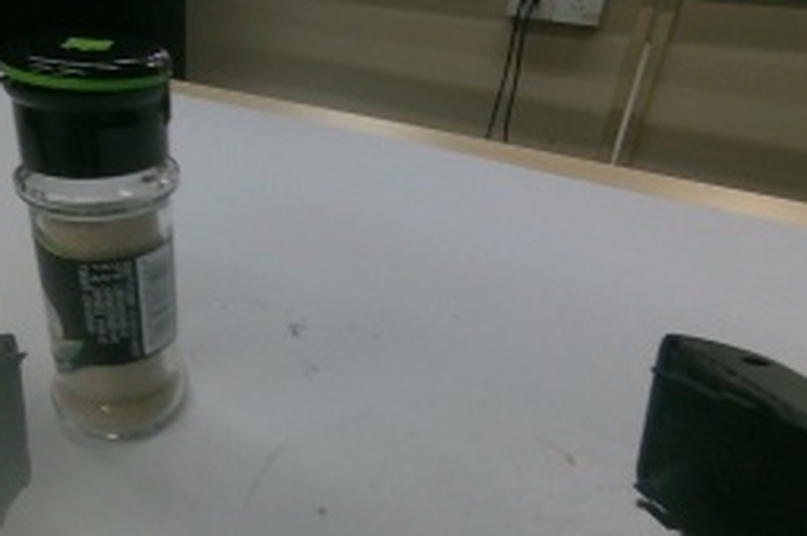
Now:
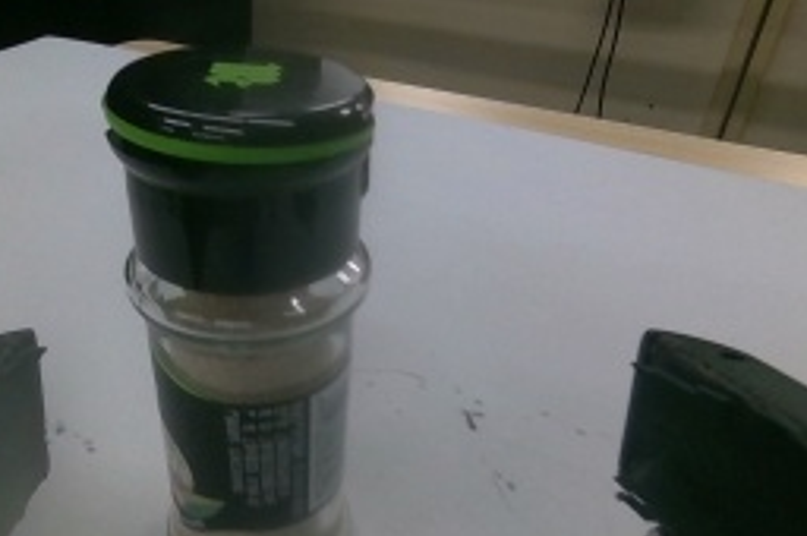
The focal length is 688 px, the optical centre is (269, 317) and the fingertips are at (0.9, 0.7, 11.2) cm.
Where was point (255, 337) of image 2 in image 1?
[96, 209]
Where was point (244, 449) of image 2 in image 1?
[92, 296]
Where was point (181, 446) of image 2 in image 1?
[53, 302]
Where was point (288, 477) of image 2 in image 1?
[125, 321]
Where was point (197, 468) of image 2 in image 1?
[63, 316]
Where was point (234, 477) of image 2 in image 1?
[88, 319]
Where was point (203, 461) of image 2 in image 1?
[67, 310]
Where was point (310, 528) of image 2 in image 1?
[150, 370]
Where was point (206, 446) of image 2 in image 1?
[68, 296]
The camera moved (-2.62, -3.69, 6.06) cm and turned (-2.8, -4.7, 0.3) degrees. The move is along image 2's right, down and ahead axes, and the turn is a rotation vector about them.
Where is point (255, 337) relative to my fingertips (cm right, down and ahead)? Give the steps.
In image 1: (96, 209)
Lens distortion: small
Corrected for the turn = (96, 209) rotated by (2.8, 4.7, -0.3) degrees = (153, 177)
Shift in y = 177 - 337 = -160 px
Pixels from centre = 177 - 317 = -140 px
Depth = (focal length · move down - pixels from centre · move ahead) / shift = (688 · (-3.69) - (-140) · 6.06) / (-160) = (-2538.72 - (-848.4)) / (-160) = -1690.32 / (-160) = 10.6 cm
Right of the camera = (x - centre x) · depth / focal length = (255 - 269) · 10.6 / 688 = -0.2 cm
Down from the camera = (y - centre y) · depth / focal length = (337 - 317) · 10.6 / 688 = 0.3 cm
From the fingertips = (right, down, depth) - fingertips = (-0.2, 0.3, 10.6) - (0.9, 0.7, 11.2) = (-1.1, -0.4, -0.6) cm
Would the fingertips close on that exact spot? yes
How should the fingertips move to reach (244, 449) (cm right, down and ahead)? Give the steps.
In image 1: (92, 296)
Lens distortion: small
Corrected for the turn = (92, 296) rotated by (2.8, 4.7, -0.3) degrees = (150, 264)
Shift in y = 264 - 449 = -185 px
Pixels from centre = 264 - 317 = -53 px
Depth = (focal length · move down - pixels from centre · move ahead) / shift = (688 · (-3.69) - (-53) · 6.06) / (-185) = (-2538.72 - (-321.18)) / (-185) = -2217.54 / (-185) = 12.0 cm
Right of the camera = (x - centre x) · depth / focal length = (244 - 269) · 12.0 / 688 = -0.4 cm
Down from the camera = (y - centre y) · depth / focal length = (449 - 317) · 12.0 / 688 = 2.3 cm
From the fingertips = (right, down, depth) - fingertips = (-0.4, 2.3, 12.0) - (0.9, 0.7, 11.2) = (-1.3, 1.6, 0.8) cm
Would the fingertips close on that exact spot? no
